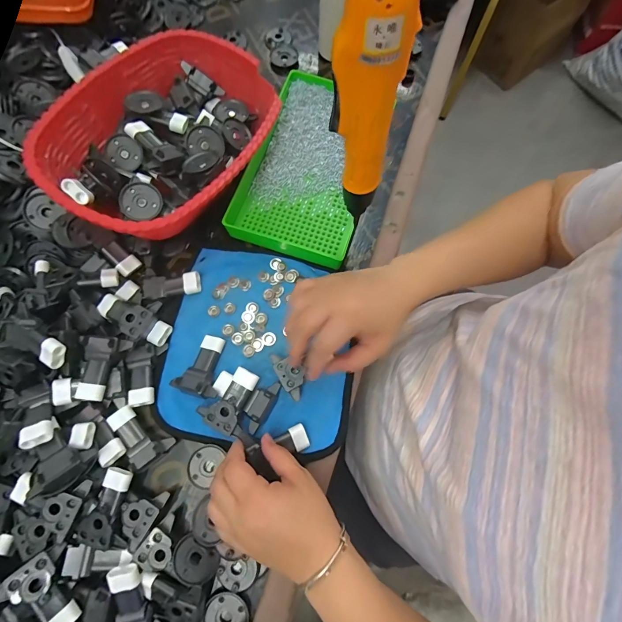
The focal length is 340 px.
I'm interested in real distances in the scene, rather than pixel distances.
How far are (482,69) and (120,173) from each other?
1878 mm

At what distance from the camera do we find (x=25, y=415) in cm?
32.9

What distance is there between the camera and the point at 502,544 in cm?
20.6

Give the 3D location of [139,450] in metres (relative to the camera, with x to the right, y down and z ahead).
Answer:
(-0.173, 0.141, 0.343)

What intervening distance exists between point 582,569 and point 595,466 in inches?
1.98

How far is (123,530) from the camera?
31.9cm

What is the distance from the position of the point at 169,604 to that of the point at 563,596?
30.9 centimetres

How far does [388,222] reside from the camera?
0.425 m

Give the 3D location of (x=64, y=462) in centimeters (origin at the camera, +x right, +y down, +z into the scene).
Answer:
(-22.2, 13.7, 30.6)

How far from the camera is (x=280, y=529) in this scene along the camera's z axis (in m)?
0.264

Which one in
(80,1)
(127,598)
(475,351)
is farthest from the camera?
(80,1)

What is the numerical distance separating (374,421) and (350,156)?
0.277 m

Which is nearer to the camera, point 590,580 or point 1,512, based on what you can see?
point 590,580

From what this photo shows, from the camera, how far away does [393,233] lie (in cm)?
42.2

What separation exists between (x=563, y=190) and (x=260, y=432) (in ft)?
1.278

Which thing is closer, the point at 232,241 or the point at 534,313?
the point at 534,313

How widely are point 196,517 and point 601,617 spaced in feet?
1.037

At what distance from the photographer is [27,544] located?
0.316m

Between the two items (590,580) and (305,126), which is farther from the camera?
(305,126)

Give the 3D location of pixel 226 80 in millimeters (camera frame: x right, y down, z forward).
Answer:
(-109, -298, 440)

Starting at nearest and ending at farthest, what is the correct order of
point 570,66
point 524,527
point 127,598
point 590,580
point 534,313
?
point 590,580
point 524,527
point 534,313
point 127,598
point 570,66

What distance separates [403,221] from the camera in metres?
0.424

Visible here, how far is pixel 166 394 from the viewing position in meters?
0.366
